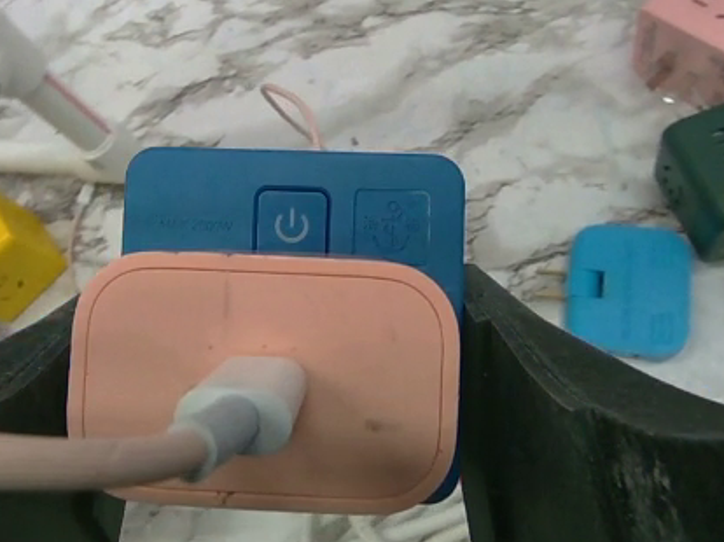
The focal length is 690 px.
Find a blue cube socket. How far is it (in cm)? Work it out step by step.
Pixel: (392, 207)
Edge pixels: (128, 173), (464, 241)
Size in pixels = sqrt((464 - 128)^2 + (241 - 173)^2) = 343 px
Actual size ≈ 5.8 cm
Distance = focal length * actual size / size in pixels = 690 * 5.8 / 343 = 11.7 cm
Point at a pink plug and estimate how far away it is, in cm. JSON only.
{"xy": [714, 30], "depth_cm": 33.3}
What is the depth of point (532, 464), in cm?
8.6
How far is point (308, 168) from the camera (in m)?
0.118
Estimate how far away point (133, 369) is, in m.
0.094
